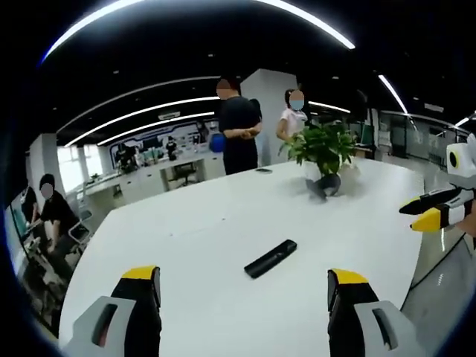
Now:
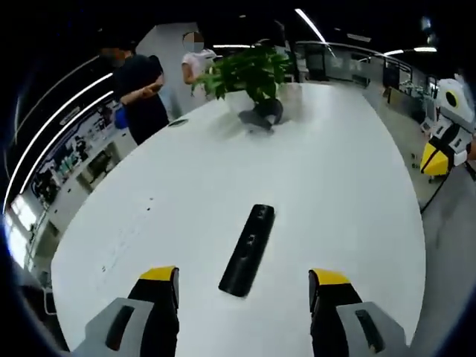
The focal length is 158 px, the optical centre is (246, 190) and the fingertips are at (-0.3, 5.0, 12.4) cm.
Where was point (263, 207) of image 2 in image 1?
[292, 242]
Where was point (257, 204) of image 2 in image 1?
[289, 240]
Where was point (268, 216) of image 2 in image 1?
[292, 249]
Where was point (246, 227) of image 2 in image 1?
[277, 248]
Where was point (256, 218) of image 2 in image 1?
[285, 246]
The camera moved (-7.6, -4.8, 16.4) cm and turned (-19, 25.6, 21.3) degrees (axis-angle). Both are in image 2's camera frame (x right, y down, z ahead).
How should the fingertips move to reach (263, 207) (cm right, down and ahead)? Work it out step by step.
Same point in image 1: (292, 242)
Lens distortion: too large to triangulate
Estimated depth ≈ 25.9 cm
Right of the camera = (x − centre x) × depth ÷ focal length = (263 − 246) × 25.9 ÷ 158 = 2.8 cm
Down from the camera = (y − centre y) × depth ÷ focal length = (207 − 190) × 25.9 ÷ 158 = 2.8 cm
Offset = (right, down, depth) − fingertips = (2.8, 2.8, 25.9) − (-0.3, 5.0, 12.4) = (3.1, -2.2, 13.5) cm
Between the fingers? no
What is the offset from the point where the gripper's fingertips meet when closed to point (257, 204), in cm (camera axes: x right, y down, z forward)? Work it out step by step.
Same point in image 1: (289, 240)
Lens distortion: too large to triangulate
Estimated depth ≈ 26.5 cm
Right of the camera ≈ 2.0 cm
Down from the camera ≈ 2.4 cm
Offset = (right, down, depth) − fingertips = (2.0, 2.4, 26.5) − (-0.3, 5.0, 12.4) = (2.3, -2.6, 14.1) cm
Between the fingers? no
